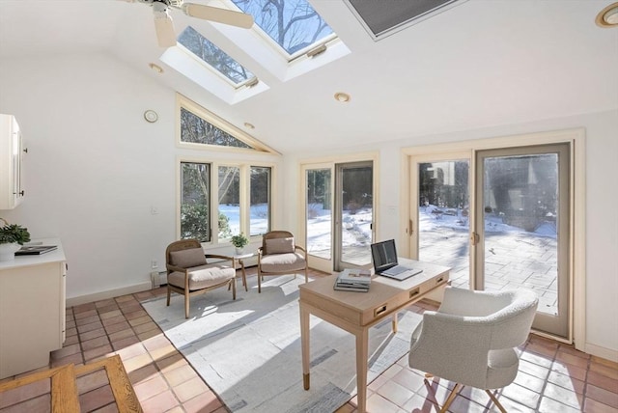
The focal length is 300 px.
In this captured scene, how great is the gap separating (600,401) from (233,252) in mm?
4652

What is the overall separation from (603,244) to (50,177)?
5896mm

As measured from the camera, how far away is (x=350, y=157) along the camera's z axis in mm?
4664

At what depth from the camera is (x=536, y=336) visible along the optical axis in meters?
3.04

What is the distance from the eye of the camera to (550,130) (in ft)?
9.32

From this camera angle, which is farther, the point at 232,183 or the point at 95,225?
the point at 232,183

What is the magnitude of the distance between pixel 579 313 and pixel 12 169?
5163 millimetres

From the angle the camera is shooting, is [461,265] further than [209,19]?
Yes

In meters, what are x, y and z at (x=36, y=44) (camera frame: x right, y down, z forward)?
(-2.94, -1.74, 3.23)

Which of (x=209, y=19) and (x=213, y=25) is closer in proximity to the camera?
(x=209, y=19)

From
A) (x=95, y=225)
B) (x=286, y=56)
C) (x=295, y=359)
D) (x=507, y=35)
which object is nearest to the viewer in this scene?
(x=507, y=35)

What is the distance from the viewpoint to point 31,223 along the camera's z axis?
3600 mm

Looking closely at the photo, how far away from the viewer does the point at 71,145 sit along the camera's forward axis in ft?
12.5

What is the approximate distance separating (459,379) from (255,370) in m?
1.55

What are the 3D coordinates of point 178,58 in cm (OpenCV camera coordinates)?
(-165, -187, 379)

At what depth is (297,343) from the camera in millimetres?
2912

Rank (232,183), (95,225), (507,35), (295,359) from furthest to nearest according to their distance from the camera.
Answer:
(232,183) > (95,225) > (295,359) > (507,35)

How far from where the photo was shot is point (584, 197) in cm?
269

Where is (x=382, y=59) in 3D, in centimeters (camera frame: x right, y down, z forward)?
(64, -128, 261)

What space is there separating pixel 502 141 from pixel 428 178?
0.99 meters

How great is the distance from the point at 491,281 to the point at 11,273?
4642mm

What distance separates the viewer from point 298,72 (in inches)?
125

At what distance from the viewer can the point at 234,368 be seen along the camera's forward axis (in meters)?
2.52
